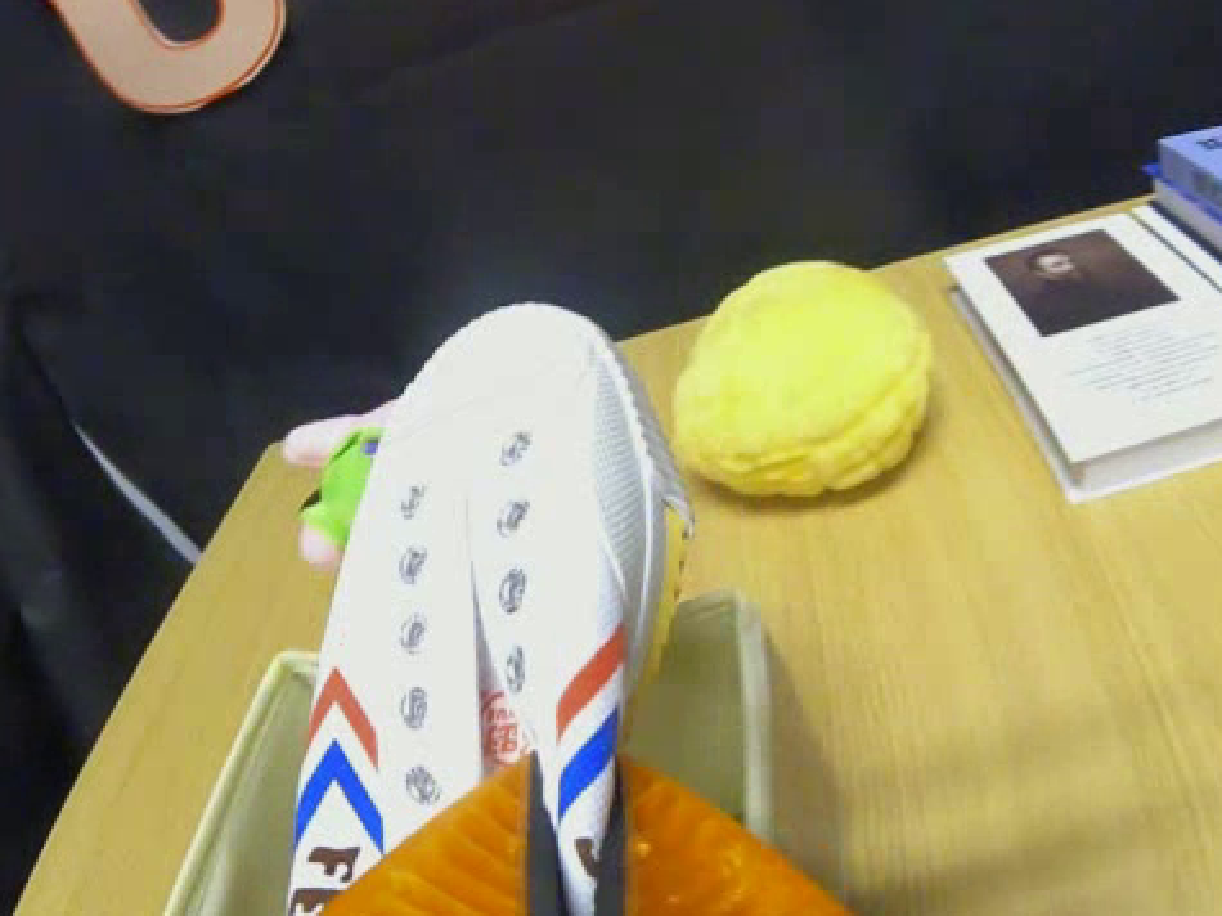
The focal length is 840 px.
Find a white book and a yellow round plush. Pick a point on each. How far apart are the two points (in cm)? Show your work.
White book: at (1156, 384), depth ≈ 38.5 cm
Yellow round plush: at (801, 392), depth ≈ 43.1 cm
Gap in the image plane ≈ 20.1 cm
Depth gap = 43.1 - 38.5 = 4.6 cm
Total distance = sqrt(gap in the image plane^2 + depth gap^2) = sqrt(20.1^2 + 4.6^2) = 20.6 cm
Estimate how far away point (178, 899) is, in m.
0.20
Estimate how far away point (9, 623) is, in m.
0.82
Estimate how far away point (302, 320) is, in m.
0.87
